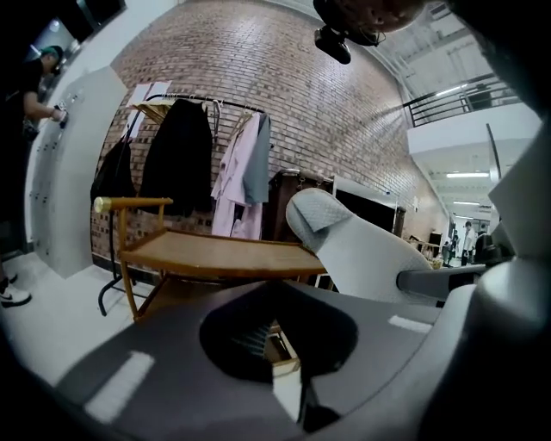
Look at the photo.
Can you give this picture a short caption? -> Clothes hanging by a brick wall
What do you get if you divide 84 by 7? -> Dividing 84 by 7 gives 12.
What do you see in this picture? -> I see an indoor space with clothes hanging on a rack against a brick wall, a wooden piece of furniture in front of it, a grey surface close to me, and a person standing at the left.
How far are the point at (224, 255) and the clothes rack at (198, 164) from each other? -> That's roughly 68.2 centimetres.
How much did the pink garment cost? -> I can't tell from the photo
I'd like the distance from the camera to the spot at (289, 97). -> It's about 101.7 centimetres away.
